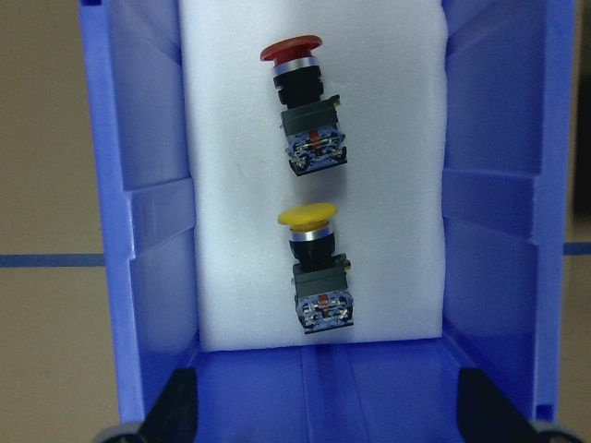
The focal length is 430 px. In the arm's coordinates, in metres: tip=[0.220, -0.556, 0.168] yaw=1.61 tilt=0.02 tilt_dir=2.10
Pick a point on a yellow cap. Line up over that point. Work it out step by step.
Yellow cap: at (308, 217)
Going straight down, the gripper lands at: (315, 296)
Offset right in the picture ≈ -0.003 m
Offset up in the picture ≈ 0.050 m
Picture right, in the arm's axes = (cos(yaw), sin(yaw)) = (cos(1.61), sin(1.61)) = (-0.039, 0.999)
Picture up, in the arm's axes = (-sin(yaw), cos(yaw)) = (-0.999, -0.039)
Move = offset right × picture right + offset up × picture up = -0.003 × (-0.039, 0.999) + 0.050 × (-0.999, -0.039) = (-0.050, -0.005) m
New position = tip + move = (0.220, -0.556) + (-0.050, -0.005) = (0.170, -0.561) m
Distance to move = √((-0.050)² + (-0.005)²) = 0.050 m
Lined up already (within 0.02 m)? 0.050 ≥ 0.02, so no
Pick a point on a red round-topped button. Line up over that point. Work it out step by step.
Red round-topped button: at (294, 48)
Going straight down, the gripper lands at: (315, 296)
Offset right in the picture ≈ -0.009 m
Offset up in the picture ≈ 0.149 m
Picture right, in the arm's axes = (cos(yaw), sin(yaw)) = (cos(1.61), sin(1.61)) = (-0.039, 0.999)
Picture up, in the arm's axes = (-sin(yaw), cos(yaw)) = (-0.999, -0.039)
Move = offset right × picture right + offset up × picture up = -0.009 × (-0.039, 0.999) + 0.149 × (-0.999, -0.039) = (-0.148, -0.015) m
New position = tip + move = (0.220, -0.556) + (-0.148, -0.015) = (0.072, -0.571) m
Distance to move = √((-0.148)² + (-0.015)²) = 0.149 m
Lined up already (within 0.02 m)? 0.149 ≥ 0.02, so no
